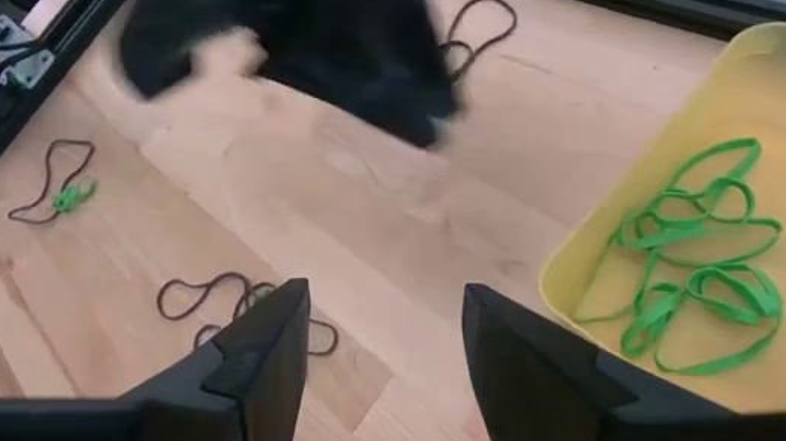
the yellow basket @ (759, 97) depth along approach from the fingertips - 19.0 cm
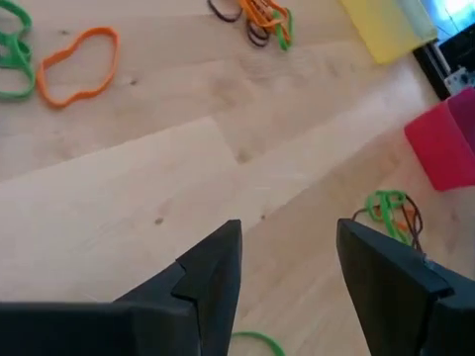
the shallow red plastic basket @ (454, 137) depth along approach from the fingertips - 32.3 cm
